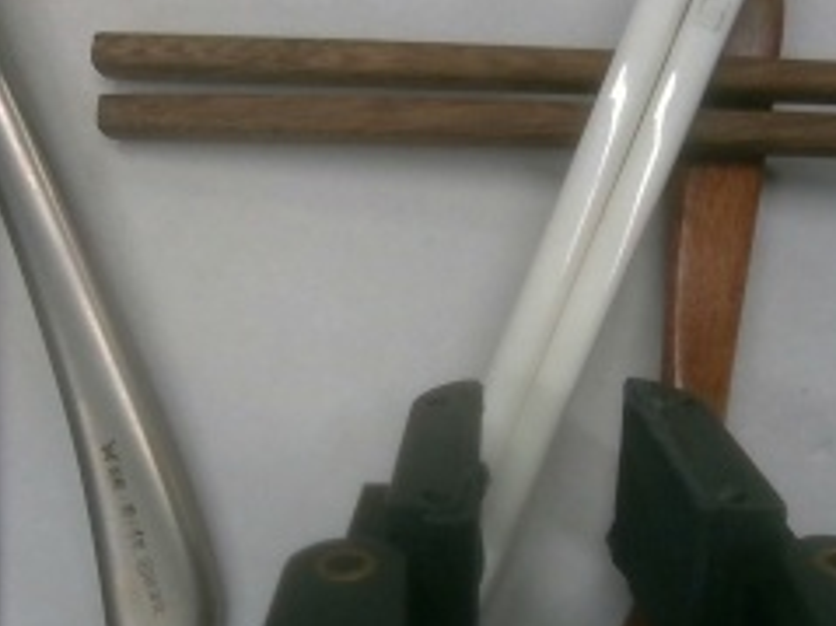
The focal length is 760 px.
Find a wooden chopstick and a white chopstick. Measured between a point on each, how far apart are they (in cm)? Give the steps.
Wooden chopstick: pixel (159, 57), depth: about 13.2 cm
White chopstick: pixel (540, 379), depth: about 9.9 cm
Difference across the image: about 8.6 cm
Depth difference = 13.2 - 9.9 = 3.3 cm
Straight-line distance = sqrt(difference across the image^2 + depth difference^2) = sqrt(8.6^2 + 3.3^2) = 9.2 cm
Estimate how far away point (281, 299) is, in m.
0.133
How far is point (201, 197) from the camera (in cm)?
13.6
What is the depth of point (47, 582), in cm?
12.9
